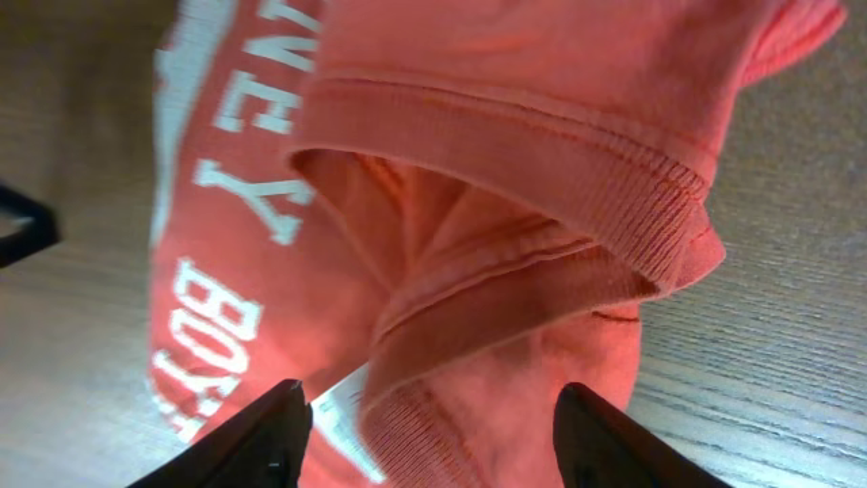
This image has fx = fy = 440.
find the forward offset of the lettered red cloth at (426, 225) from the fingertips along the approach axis Close to 0.028 m.
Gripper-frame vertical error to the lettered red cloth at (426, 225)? Shift 0.030 m up.
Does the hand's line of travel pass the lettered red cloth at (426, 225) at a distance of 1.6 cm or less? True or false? False.
